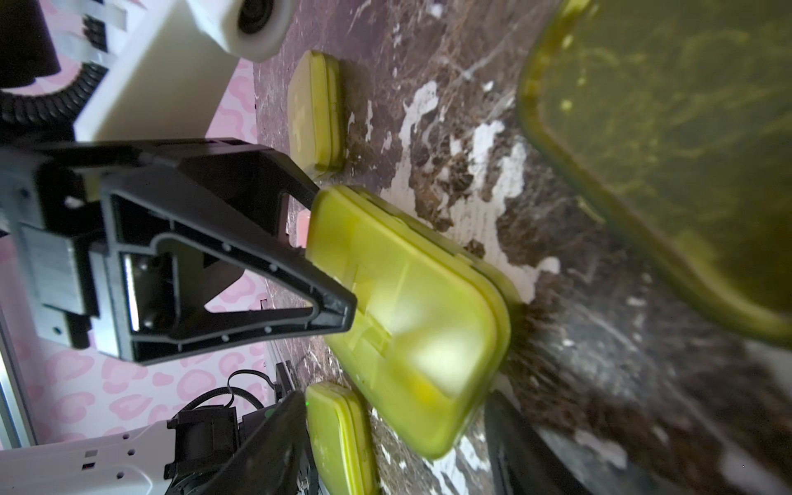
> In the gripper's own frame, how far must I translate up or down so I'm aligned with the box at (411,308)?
up 2.7 centimetres
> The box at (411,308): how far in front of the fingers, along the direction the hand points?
1.5 centimetres
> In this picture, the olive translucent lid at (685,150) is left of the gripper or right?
right
